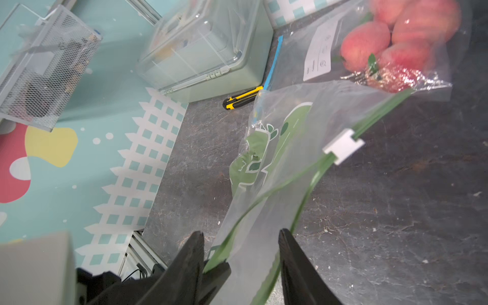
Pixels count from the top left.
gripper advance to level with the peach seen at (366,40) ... 0.269 m
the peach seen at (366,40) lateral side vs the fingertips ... right
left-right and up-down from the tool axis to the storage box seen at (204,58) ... 0.094 m to the left, 0.082 m up
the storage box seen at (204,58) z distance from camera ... 0.425 m
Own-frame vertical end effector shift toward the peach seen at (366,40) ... up
